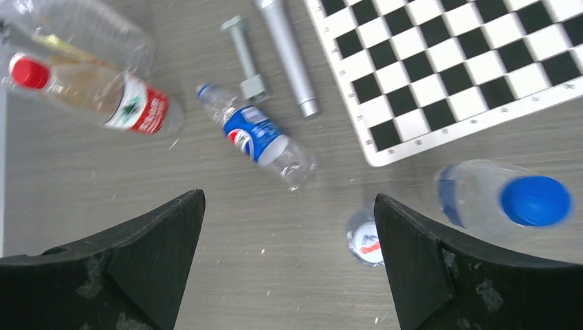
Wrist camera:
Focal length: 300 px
Operator: If each half of the frame held a separate inventory, which half's inventory, left or right, would be missing the plain bottle at [500, 201]? Answer in JSON.
Robot: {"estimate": "left"}
Operator: Which way should I slide the crop box to centre the plain bottle at [500, 201], right or left? Answer in JSON.
Robot: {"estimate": "right"}
